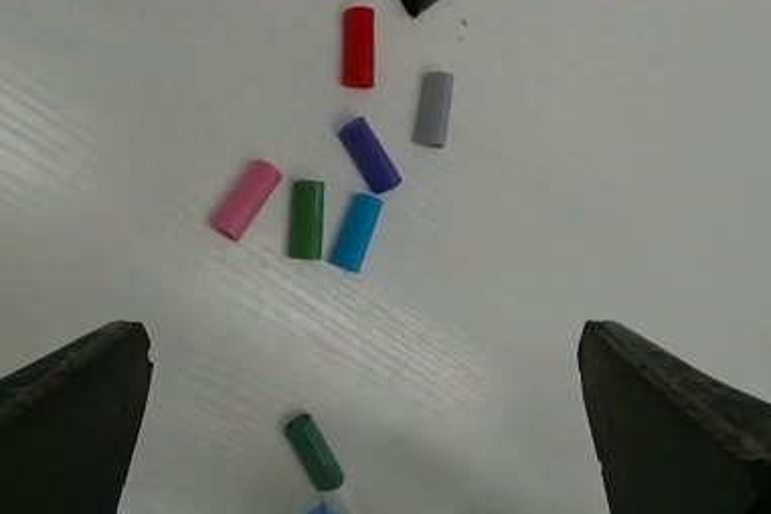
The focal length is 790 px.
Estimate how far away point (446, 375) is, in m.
0.339
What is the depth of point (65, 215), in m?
0.263
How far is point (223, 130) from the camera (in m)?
0.287
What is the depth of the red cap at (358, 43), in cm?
30.5
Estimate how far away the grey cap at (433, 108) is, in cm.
31.4
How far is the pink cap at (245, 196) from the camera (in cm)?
28.8
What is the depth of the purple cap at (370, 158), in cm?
30.2
